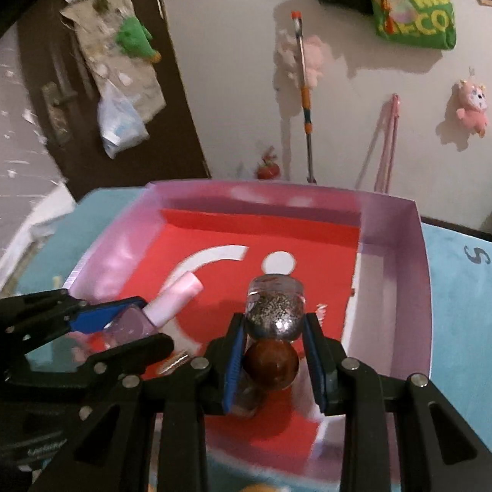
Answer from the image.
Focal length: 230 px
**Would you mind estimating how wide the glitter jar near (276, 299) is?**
About 29 mm

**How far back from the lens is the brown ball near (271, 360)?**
About 96 mm

